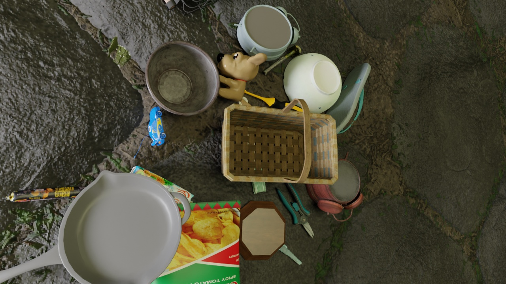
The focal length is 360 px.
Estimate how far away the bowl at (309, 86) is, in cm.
87.6
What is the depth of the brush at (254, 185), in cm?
80.3
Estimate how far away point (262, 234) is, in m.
0.756
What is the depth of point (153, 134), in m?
0.668
